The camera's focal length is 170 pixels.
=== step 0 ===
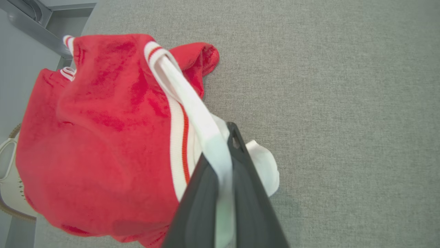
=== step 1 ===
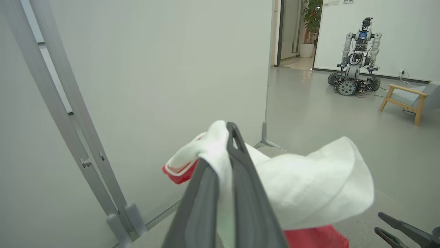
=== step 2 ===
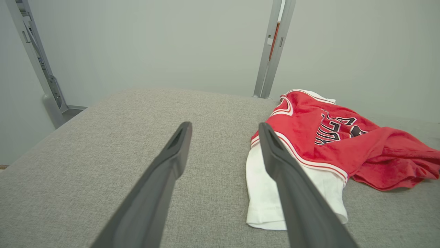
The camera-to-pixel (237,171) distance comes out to 23.8 centimeters.
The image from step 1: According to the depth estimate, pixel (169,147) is 72.3 centimeters from the camera.
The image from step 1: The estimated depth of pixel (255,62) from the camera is 95.7 centimeters.
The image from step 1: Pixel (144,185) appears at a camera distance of 68.9 centimeters.
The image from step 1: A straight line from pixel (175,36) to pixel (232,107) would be 46.3 centimeters long.
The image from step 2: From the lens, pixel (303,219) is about 5.6 centimeters away.
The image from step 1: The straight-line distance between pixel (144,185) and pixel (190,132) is 29.1 centimeters.
